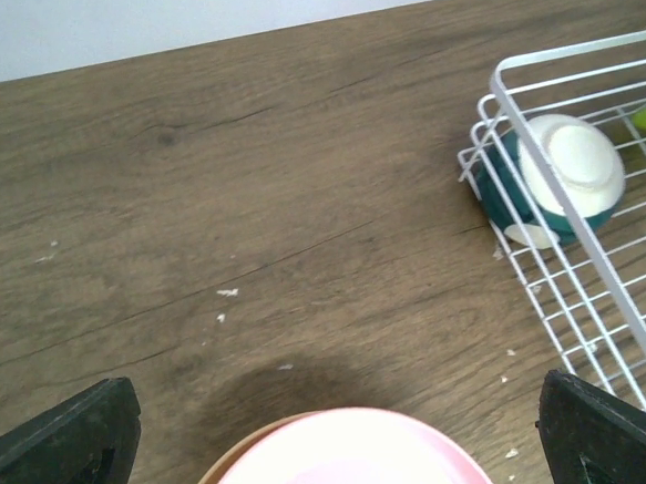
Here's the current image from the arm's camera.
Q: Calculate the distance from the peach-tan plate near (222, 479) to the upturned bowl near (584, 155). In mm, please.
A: Estimated: 337 mm.
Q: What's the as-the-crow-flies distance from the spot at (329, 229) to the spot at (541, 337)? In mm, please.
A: That's roughly 199 mm.
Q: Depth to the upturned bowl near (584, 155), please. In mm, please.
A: It's about 326 mm away.
